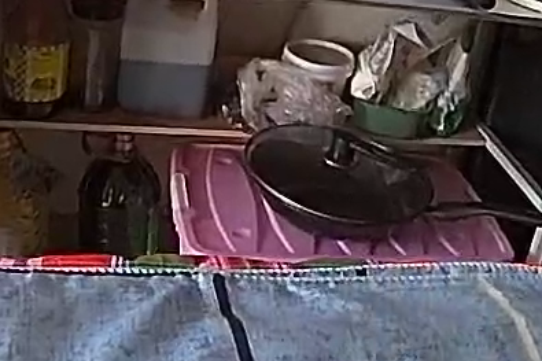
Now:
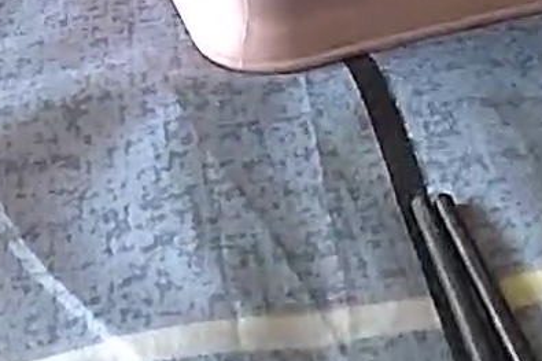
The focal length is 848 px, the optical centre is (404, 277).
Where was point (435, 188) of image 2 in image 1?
out of view
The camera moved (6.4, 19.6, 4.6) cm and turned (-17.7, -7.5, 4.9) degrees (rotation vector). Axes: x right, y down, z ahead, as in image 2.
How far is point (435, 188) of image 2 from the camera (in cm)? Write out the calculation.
Same point in image 1: out of view, so can't triangulate
Depth ≈ 16.9 cm
